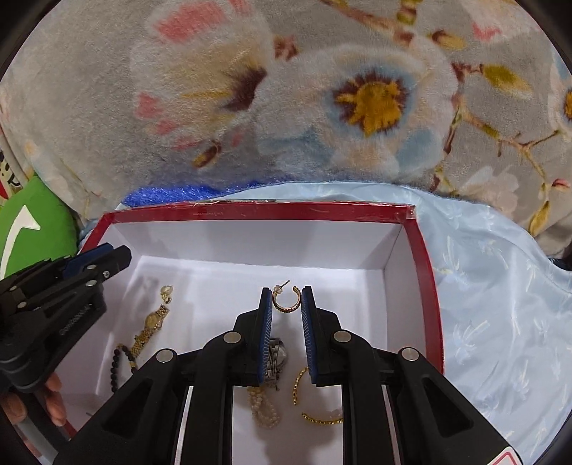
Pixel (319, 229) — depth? About 6.9 in
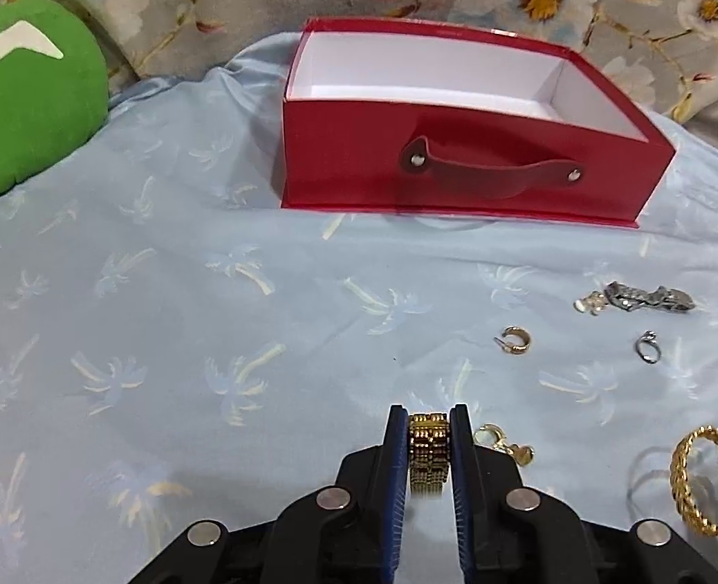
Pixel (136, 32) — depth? About 17.7 in
